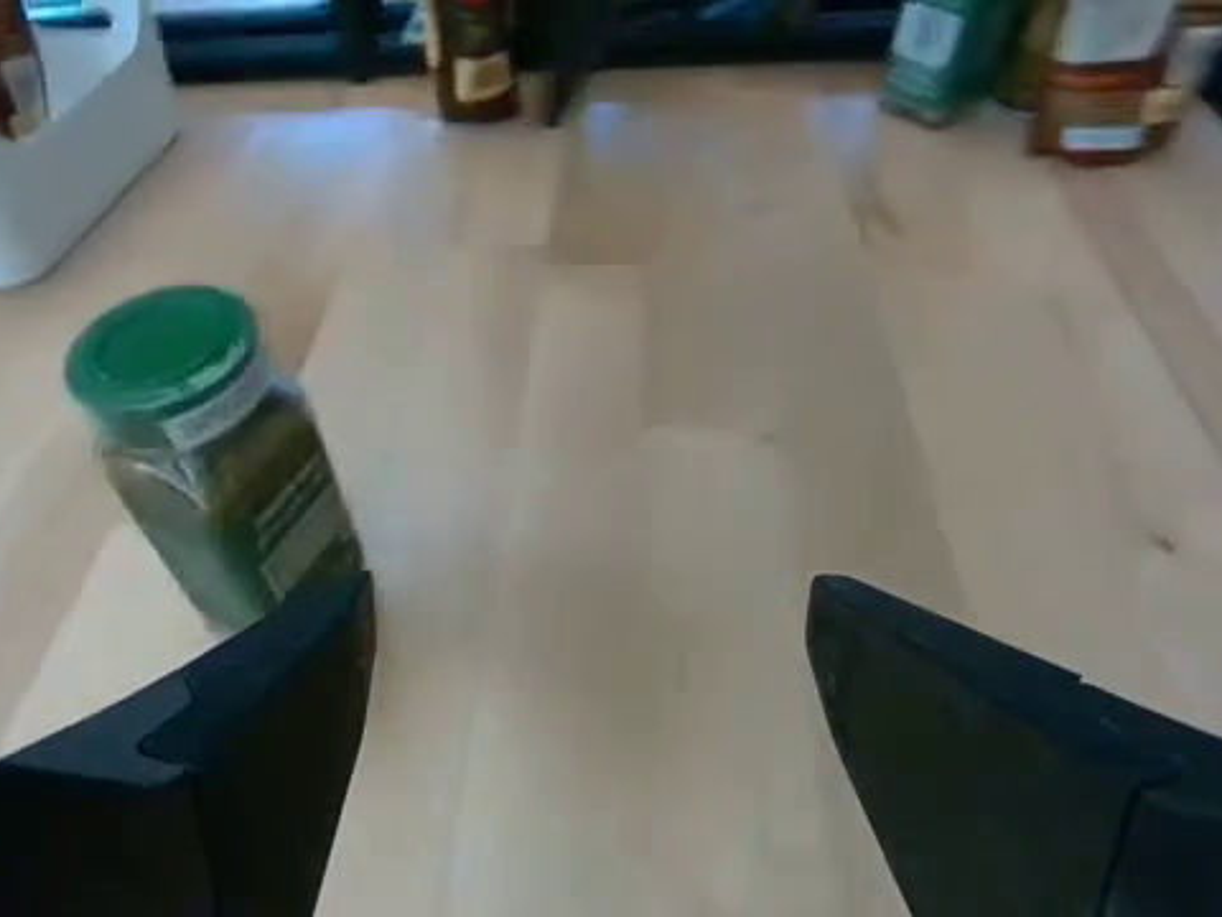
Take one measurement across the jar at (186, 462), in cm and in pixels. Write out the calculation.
Physical span ≈ 5.1 cm
Endpoints: (120, 500), (300, 399)
Span in pixels = sqrt((300 - 120)^2 + (500 - 399)^2) = 206 px
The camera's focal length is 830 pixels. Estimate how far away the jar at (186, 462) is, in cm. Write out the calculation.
Distance = focal length * physical span / span in pixels = 830 * 5.1 / 206 = 20.5 cm
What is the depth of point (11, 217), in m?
0.380
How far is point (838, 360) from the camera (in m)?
0.316
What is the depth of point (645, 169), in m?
0.418
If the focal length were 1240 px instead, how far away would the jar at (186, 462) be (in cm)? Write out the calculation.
Distance = focal length * physical span / span in pixels = 1240 * 5.1 / 206 = 30.7 cm
